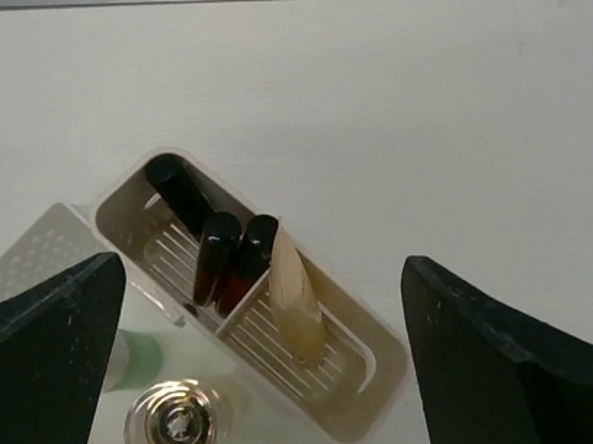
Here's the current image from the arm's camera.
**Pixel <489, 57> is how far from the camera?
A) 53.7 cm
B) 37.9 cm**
B

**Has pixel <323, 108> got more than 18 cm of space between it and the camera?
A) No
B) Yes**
B

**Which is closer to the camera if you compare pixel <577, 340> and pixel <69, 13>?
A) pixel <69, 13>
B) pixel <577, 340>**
B

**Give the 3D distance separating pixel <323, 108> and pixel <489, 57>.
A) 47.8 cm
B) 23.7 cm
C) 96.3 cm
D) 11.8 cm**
D

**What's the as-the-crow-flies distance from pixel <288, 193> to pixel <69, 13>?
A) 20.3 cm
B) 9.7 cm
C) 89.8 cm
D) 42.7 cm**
A

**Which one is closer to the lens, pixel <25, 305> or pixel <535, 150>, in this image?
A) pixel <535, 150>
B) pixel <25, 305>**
B

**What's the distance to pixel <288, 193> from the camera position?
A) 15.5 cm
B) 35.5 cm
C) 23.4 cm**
B

